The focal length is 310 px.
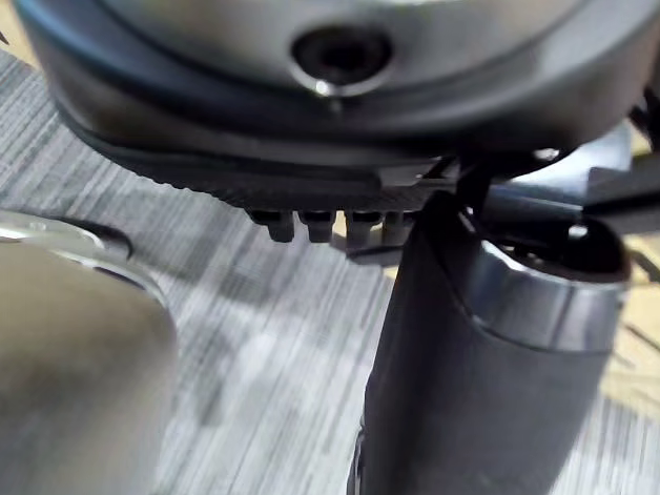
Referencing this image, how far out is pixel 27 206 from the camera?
482 millimetres

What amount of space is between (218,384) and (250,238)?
0.255 meters

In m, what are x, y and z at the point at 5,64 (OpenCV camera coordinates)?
(-0.492, -0.278, 0.491)

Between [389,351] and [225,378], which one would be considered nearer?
[389,351]

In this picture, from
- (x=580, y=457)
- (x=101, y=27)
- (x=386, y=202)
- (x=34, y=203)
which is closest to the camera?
(x=101, y=27)

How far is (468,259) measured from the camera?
4.8 cm

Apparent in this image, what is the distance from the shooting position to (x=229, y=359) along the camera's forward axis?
537 millimetres

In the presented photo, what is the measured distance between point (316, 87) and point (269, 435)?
62.6 cm

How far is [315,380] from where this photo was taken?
58.6 centimetres

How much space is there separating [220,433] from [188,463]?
2.45 inches

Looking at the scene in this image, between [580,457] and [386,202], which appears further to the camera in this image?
[580,457]

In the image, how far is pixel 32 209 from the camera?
0.483m

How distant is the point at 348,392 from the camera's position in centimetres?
61.0

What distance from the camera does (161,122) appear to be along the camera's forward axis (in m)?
0.053

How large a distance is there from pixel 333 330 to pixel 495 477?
568 mm

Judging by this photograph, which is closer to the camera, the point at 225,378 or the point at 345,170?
the point at 345,170

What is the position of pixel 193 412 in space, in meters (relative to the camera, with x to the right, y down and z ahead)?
(-0.223, 0.271, 0.510)

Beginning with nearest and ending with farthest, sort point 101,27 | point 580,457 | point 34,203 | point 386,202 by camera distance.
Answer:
point 101,27 → point 386,202 → point 34,203 → point 580,457

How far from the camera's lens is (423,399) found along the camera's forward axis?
53mm

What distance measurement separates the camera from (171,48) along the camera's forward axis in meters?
0.045

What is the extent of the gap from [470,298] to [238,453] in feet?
2.036

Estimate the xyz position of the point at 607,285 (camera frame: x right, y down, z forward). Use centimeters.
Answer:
(3.9, 0.5, 4.2)

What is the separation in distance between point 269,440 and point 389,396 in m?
0.595
